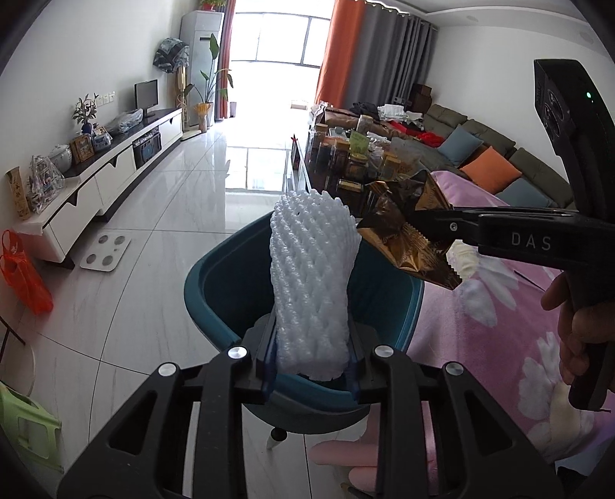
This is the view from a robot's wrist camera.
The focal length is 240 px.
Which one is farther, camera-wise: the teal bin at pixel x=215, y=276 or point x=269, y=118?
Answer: Point x=269, y=118.
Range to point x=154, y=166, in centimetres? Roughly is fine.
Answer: The depth is 169 centimetres.
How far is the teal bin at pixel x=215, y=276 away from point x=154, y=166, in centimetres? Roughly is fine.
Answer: Straight line: 211 centimetres.
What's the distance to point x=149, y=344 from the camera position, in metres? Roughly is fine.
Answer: Looks like 0.69 metres.
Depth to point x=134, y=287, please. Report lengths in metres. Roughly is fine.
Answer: Depth: 0.85 metres.
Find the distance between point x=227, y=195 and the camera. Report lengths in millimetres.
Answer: The camera is 1544 millimetres from point x=227, y=195.
